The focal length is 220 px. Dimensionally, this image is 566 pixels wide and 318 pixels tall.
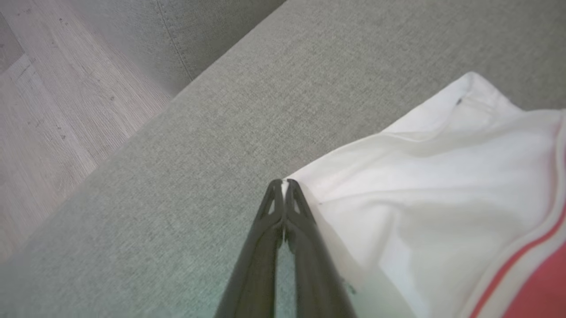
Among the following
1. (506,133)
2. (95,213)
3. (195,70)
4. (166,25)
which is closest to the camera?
(506,133)

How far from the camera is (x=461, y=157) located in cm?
10.7

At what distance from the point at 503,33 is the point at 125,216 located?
252mm

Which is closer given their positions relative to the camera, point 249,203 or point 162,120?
point 249,203

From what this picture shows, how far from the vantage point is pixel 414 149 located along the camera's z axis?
0.367 feet

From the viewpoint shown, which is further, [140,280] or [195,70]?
[195,70]

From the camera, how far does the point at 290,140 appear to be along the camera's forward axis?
121 millimetres

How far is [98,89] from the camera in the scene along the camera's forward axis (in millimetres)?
571

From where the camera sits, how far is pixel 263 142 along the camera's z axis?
0.404ft

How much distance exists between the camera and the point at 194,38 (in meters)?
0.243

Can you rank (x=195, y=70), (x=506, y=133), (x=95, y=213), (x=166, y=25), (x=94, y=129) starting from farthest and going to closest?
1. (x=94, y=129)
2. (x=195, y=70)
3. (x=166, y=25)
4. (x=95, y=213)
5. (x=506, y=133)

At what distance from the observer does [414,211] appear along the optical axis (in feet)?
0.340

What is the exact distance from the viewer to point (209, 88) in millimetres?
140

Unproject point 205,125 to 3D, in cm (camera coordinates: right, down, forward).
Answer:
(-4.8, -2.7, 13.3)

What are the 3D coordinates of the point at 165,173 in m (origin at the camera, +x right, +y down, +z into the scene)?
(-0.070, 0.003, 0.128)

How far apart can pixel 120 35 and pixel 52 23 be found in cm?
68.8

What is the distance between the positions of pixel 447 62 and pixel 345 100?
2.50 inches

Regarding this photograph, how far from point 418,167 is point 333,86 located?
0.212 ft

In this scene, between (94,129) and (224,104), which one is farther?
(94,129)

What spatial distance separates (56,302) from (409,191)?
0.211m

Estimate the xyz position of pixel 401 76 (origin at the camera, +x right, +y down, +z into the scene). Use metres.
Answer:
(0.068, -0.053, 0.121)

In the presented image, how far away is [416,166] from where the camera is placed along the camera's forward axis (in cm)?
10.9

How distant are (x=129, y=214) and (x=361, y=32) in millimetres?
181
